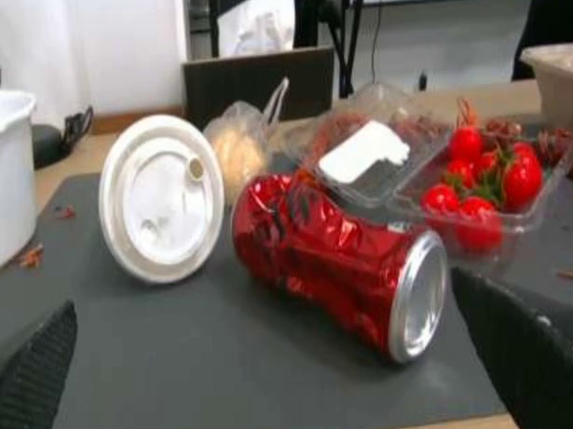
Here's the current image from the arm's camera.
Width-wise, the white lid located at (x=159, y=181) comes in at 8.7 cm.
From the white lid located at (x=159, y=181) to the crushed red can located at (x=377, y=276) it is 15.4 cm.
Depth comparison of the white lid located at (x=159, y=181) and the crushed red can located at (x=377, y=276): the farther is the white lid.
